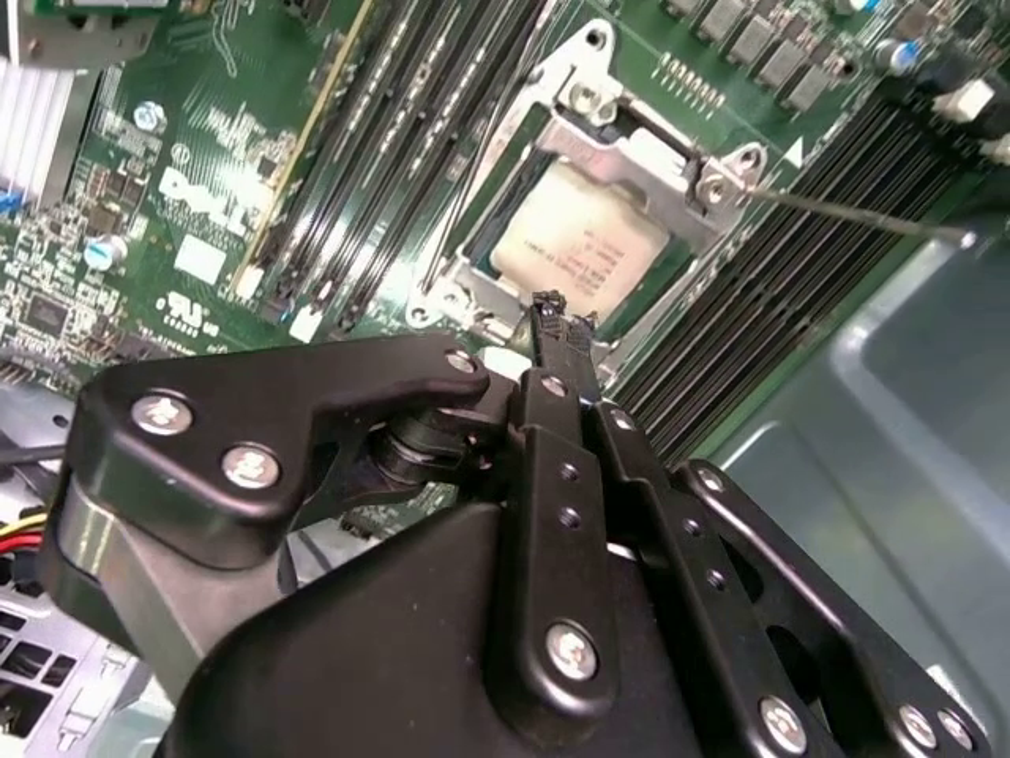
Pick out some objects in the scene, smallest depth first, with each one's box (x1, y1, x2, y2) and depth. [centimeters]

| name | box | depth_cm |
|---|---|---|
| silver capacitor | [874, 38, 920, 76] | 15.9 |
| black memory slot | [338, 0, 544, 333] | 16.1 |
| aluminum heat sink | [0, 58, 98, 210] | 16.2 |
| metal CPU socket bracket | [410, 19, 767, 343] | 16.8 |
| black memory slot | [314, 2, 486, 302] | 17.8 |
| green computer motherboard | [0, 0, 1007, 393] | 18.0 |
| silver capacitor | [84, 235, 128, 273] | 18.3 |
| black memory slot | [254, 0, 431, 297] | 18.6 |
| black memory slot | [615, 92, 961, 464] | 19.5 |

